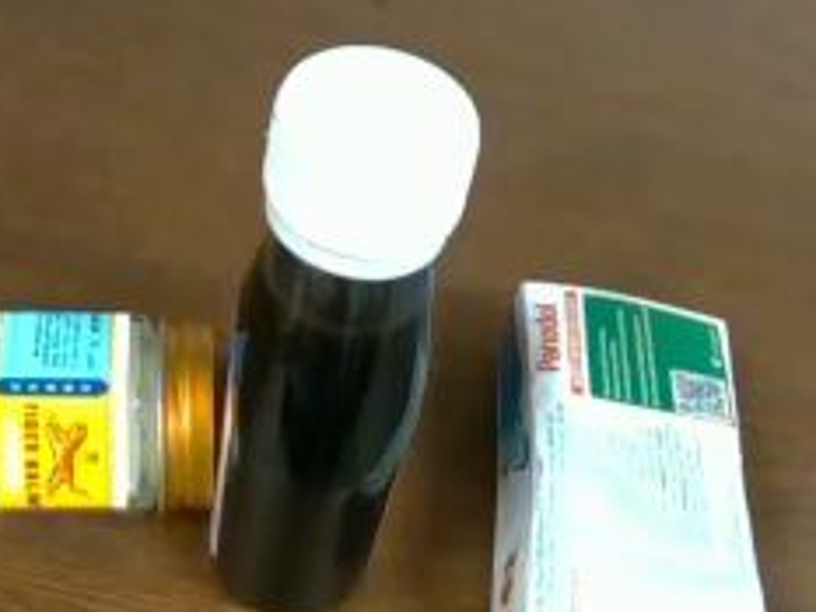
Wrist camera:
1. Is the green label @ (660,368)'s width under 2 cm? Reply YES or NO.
NO
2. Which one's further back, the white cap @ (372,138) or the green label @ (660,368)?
The green label is deeper.
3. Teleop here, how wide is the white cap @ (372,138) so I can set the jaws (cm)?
3.0 cm
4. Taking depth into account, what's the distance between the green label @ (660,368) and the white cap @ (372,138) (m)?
Around 0.119 m, point to point.
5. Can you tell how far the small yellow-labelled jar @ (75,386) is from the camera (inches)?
Somewhere near 8.3 in.
